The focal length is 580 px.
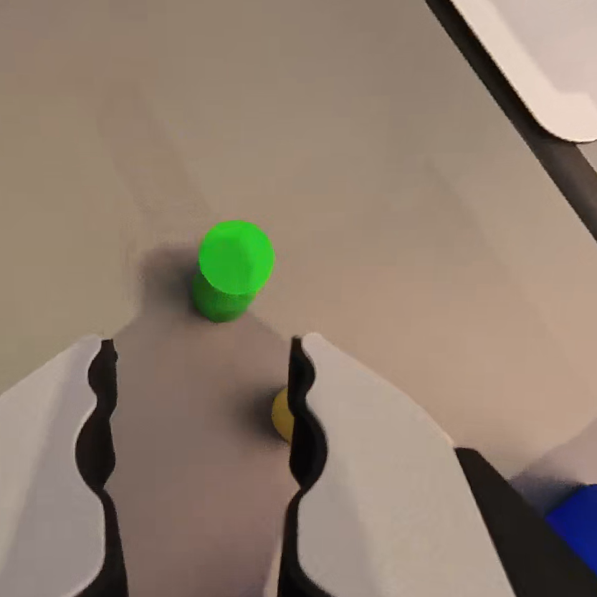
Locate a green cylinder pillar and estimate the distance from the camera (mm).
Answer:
[231,270], 235 mm

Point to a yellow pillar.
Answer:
(282, 414)

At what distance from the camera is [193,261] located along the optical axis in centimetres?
29.4

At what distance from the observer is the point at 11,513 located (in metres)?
0.073

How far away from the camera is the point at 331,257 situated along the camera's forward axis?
31.2 cm

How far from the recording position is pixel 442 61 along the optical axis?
1.158 ft

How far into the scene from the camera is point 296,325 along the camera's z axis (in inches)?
11.79

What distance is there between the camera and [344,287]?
31.0 centimetres
